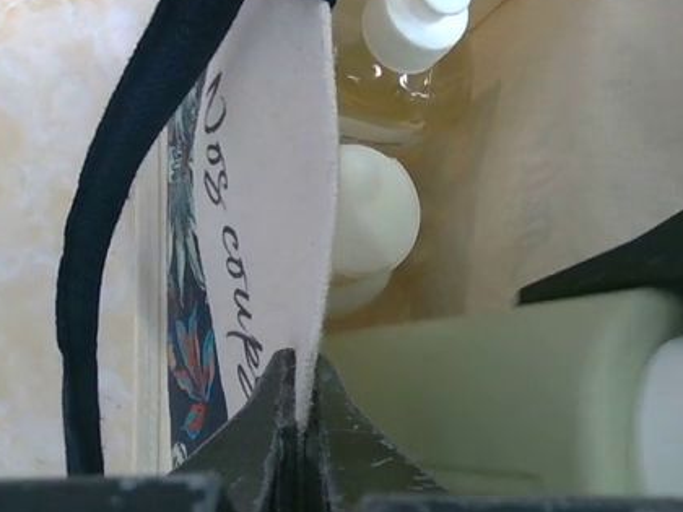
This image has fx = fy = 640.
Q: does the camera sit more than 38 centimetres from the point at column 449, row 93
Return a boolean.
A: False
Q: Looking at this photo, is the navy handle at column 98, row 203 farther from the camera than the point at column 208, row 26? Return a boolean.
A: True
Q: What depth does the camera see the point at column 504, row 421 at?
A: About 12.1 centimetres.
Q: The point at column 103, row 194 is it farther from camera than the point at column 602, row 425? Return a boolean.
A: True
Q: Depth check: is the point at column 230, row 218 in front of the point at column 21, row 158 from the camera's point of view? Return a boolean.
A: True
